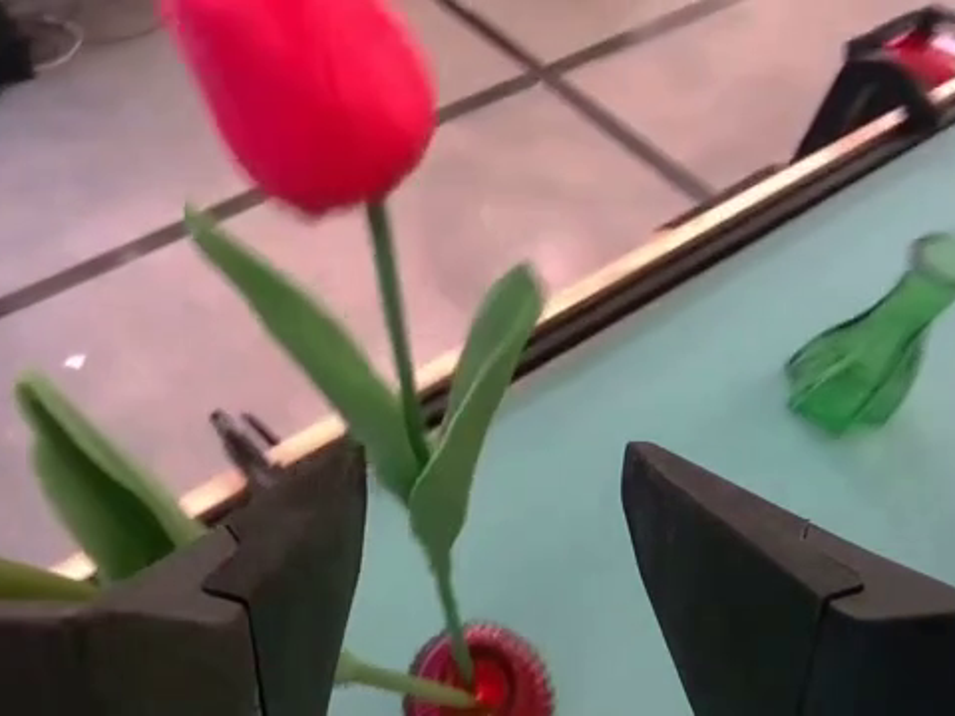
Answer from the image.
(1) To spot the red flower at (309, 70) near the beginning of an edge-to-edge sweep of the photo, should the sweep begin at the left or right edge?
A. left B. right
Solution: A. left
(2) If the robot visits the red vase at (512, 679) first and then the red flower at (309, 70), which way does it travel between them, right or left?
A. left B. right
Solution: A. left
(3) Pulled directly away from the camera, would the red vase at (512, 679) lead the way ahead of the red flower at (309, 70)?
A. yes B. no
Solution: A. yes
